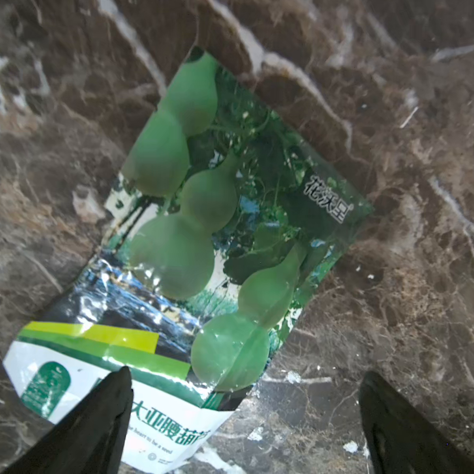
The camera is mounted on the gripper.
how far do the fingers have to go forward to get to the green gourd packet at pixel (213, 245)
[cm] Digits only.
5.1
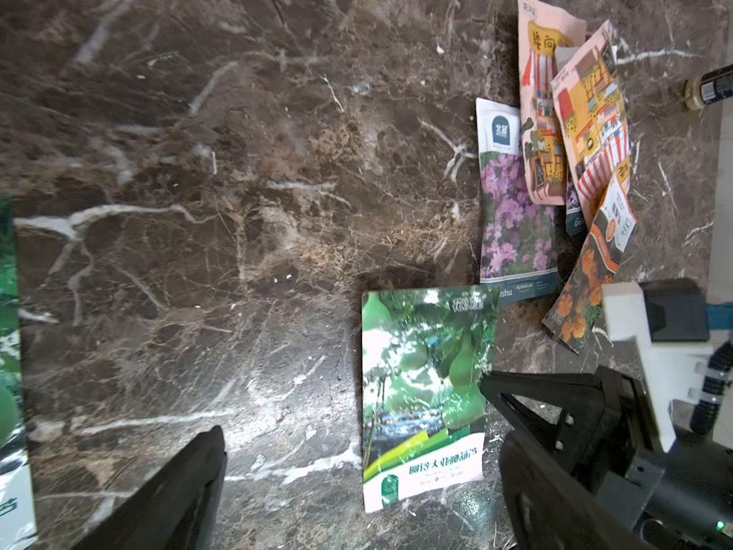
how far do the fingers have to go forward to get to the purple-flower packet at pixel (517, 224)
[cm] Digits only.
21.8
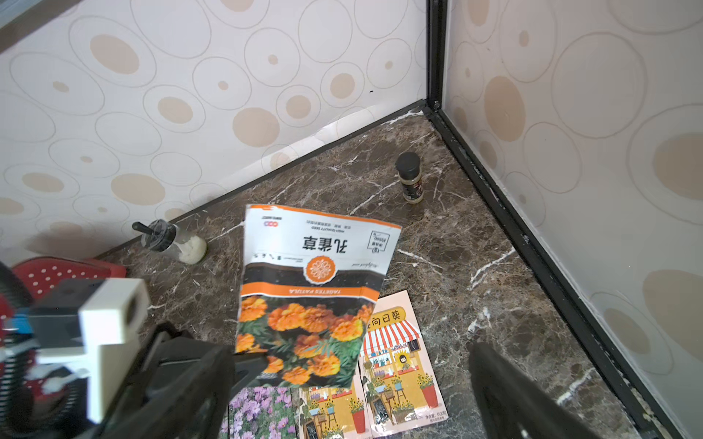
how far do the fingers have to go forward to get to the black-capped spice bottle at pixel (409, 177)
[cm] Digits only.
34.3
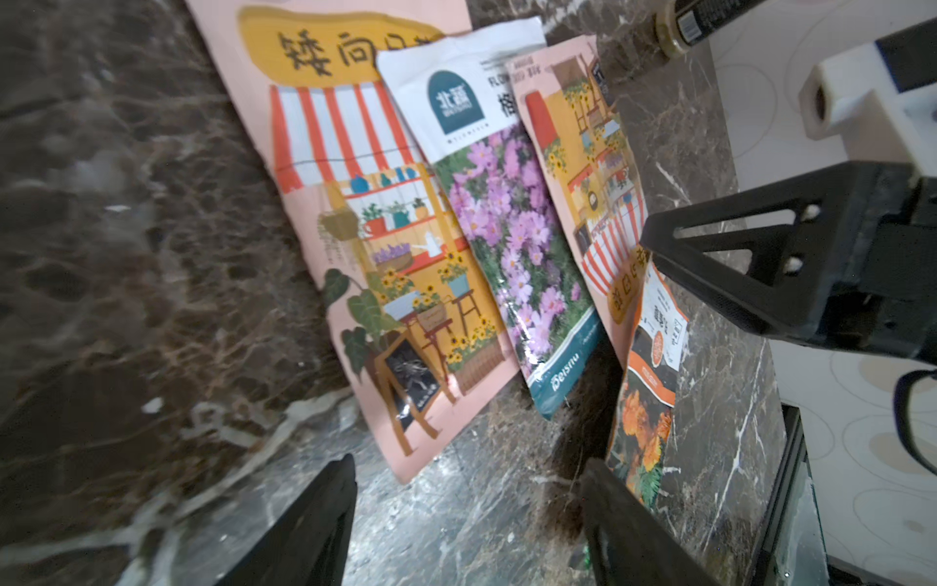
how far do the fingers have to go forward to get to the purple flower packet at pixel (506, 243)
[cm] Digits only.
8.9
